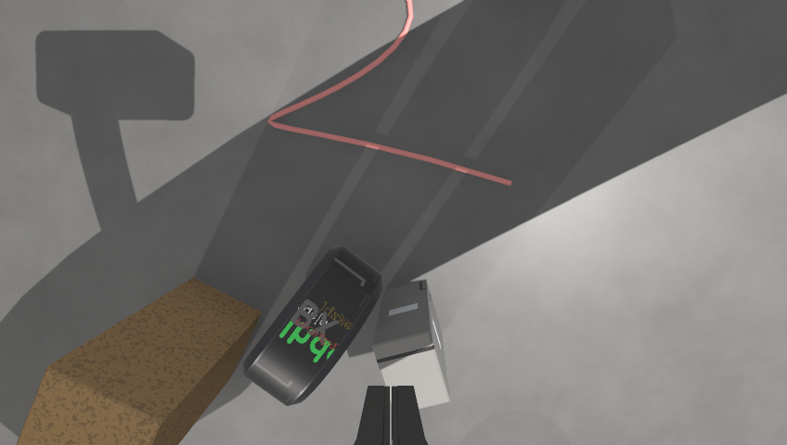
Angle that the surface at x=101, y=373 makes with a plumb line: 0°
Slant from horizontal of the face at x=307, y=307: 29°
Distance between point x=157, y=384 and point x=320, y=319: 0.07 m
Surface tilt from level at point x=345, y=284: 58°
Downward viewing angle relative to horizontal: 80°
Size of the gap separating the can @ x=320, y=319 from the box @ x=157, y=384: 0.01 m
